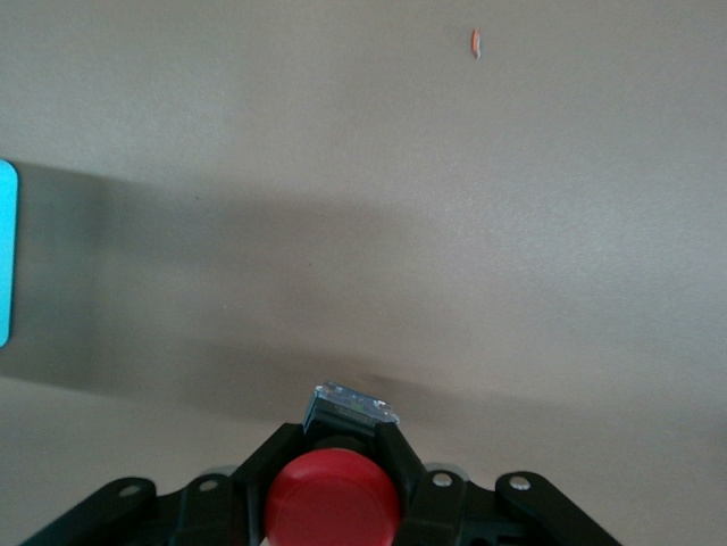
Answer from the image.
Prompt: Tell me the distance between the camera and the spot at [282, 257]. In centimetres, please. No need to be exact.
Response: 21cm

Prompt: Tell me the distance between the camera and the spot at [691, 386]. In centimetres, please. No need to be exact.
Response: 21cm

Prompt: Tell me the distance between the camera and the spot at [214, 262]. In centimetres, please. No need to be exact.
Response: 21cm

Prompt: Tell me the distance between the camera and the spot at [618, 457]. In centimetres, please. No need to be exact.
Response: 22cm

Prompt: Tell me the distance between the camera and the spot at [583, 139]. In centimetres, please. No need to be exact.
Response: 20cm

Prompt: Tell me the distance between the camera and the spot at [621, 134]. In centimetres, please. No need to be exact.
Response: 20cm

